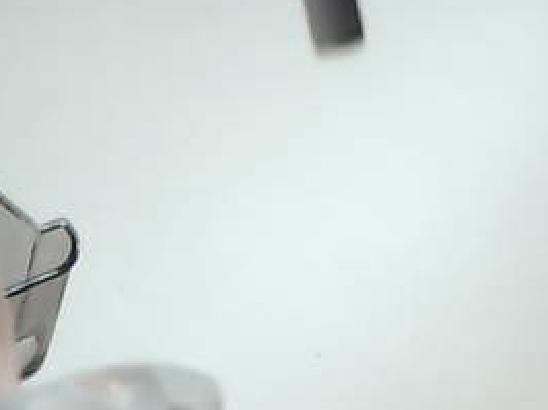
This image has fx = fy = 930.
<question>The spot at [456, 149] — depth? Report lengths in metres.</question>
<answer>0.579 metres</answer>
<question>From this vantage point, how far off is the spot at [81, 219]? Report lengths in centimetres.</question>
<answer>41.2 centimetres</answer>
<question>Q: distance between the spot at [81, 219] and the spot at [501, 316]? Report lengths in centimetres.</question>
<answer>20.2 centimetres</answer>
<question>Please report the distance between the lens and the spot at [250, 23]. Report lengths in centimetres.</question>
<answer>64.4 centimetres</answer>
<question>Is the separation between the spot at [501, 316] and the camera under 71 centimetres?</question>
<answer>Yes</answer>
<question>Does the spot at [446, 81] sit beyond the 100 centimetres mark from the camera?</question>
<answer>No</answer>
